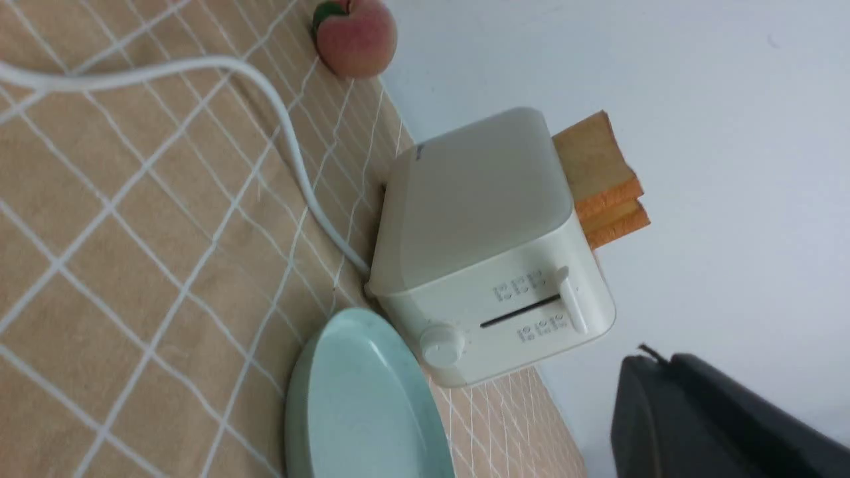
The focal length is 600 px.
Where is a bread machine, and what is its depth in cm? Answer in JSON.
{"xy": [485, 246], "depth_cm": 41.3}
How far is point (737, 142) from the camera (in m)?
0.779
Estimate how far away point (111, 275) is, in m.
0.231
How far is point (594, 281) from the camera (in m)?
0.422
